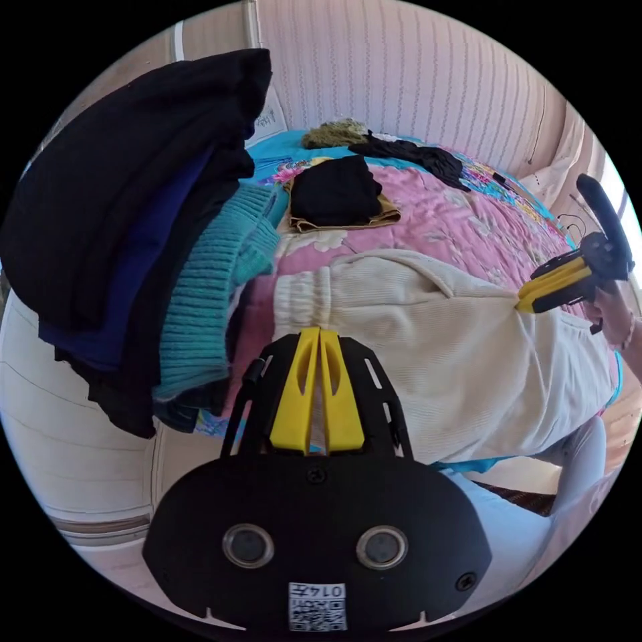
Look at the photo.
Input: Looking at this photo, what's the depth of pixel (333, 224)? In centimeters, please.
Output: Estimated at 37.2 centimeters.
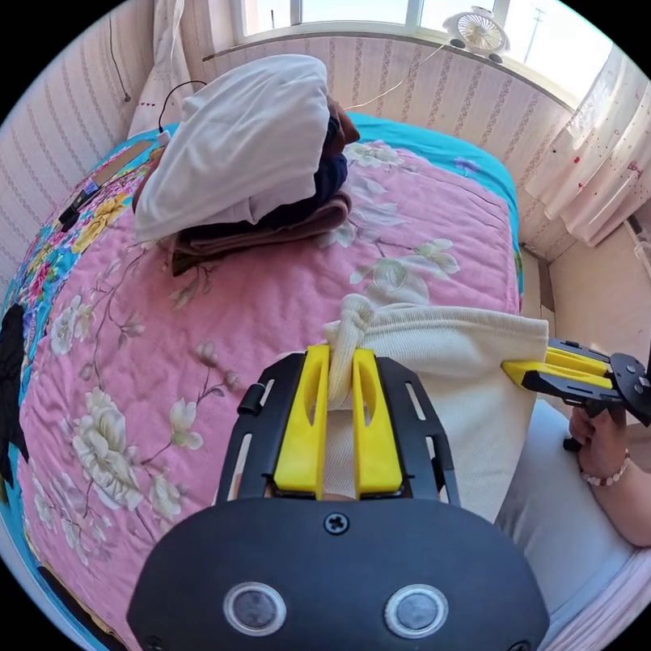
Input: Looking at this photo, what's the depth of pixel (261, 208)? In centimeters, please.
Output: Estimated at 27.2 centimeters.
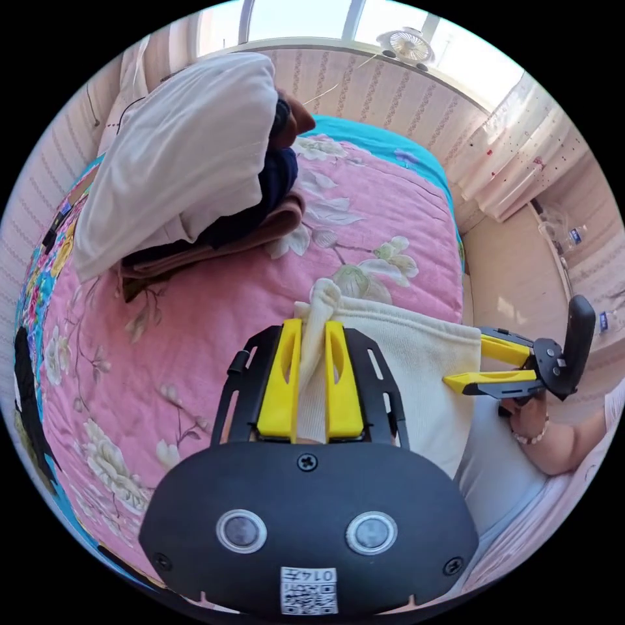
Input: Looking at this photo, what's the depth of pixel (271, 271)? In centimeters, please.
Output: Estimated at 22.8 centimeters.
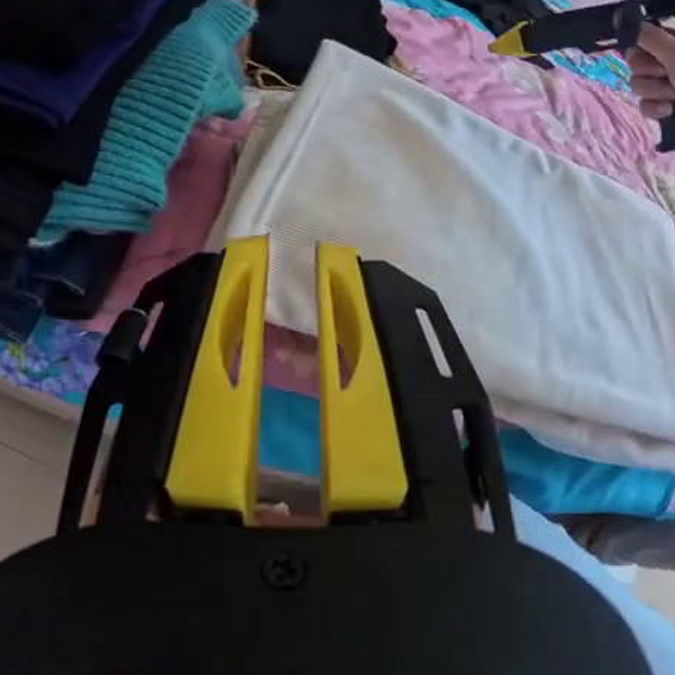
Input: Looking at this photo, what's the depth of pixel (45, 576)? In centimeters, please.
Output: Estimated at 4.8 centimeters.
